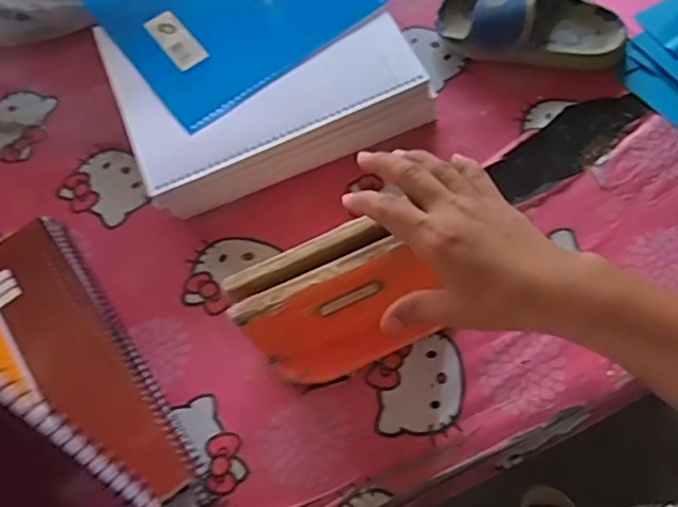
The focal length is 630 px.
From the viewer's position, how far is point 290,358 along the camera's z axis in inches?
19.72

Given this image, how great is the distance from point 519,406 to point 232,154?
30.9cm

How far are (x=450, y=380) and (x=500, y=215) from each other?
166 mm

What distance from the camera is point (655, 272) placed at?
0.497 m

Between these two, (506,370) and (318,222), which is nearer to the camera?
(506,370)

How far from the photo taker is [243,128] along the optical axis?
1.783ft

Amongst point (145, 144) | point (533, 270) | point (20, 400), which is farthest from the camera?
point (145, 144)

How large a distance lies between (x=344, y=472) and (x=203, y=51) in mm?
380

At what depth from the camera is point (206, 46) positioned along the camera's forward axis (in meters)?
0.579

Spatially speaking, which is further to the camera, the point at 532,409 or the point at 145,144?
the point at 145,144

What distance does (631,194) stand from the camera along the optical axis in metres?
0.526

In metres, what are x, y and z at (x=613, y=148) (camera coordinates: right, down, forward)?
(0.247, -0.094, 0.544)

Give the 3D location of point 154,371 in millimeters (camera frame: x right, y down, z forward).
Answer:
(-145, 93, 523)

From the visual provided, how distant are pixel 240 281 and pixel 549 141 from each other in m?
0.310

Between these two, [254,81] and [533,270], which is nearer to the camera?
[533,270]

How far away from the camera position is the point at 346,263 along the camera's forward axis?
419 millimetres

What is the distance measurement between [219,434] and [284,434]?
5.0 cm

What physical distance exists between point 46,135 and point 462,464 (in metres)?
0.491

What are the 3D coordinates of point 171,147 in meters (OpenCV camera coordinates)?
(-0.139, -0.089, 0.539)

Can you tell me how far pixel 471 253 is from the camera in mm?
355

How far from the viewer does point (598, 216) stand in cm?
51.8

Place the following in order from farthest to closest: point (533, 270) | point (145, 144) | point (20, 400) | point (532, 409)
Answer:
point (145, 144), point (532, 409), point (533, 270), point (20, 400)

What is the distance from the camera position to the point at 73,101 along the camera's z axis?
2.114ft
